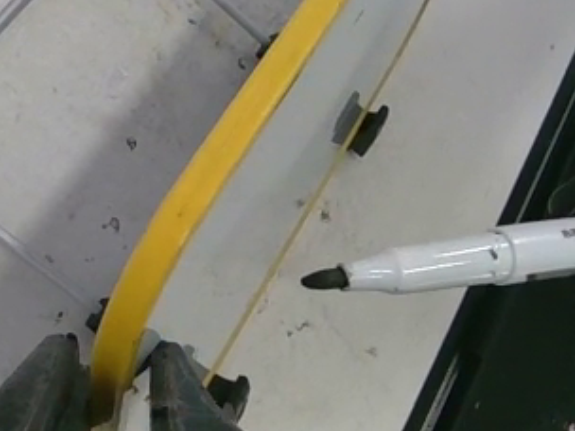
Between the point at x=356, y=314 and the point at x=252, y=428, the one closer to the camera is the point at x=252, y=428.
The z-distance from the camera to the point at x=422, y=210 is 451 millimeters.
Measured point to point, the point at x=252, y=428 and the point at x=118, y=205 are 111 millimeters apart.
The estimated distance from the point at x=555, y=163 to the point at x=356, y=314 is 207 millimeters.
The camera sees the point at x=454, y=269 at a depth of 136 millimeters.
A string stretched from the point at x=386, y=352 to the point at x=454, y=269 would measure 282 millimeters.
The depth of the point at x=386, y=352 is 411 millimeters.
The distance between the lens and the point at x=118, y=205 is 329 millimeters.
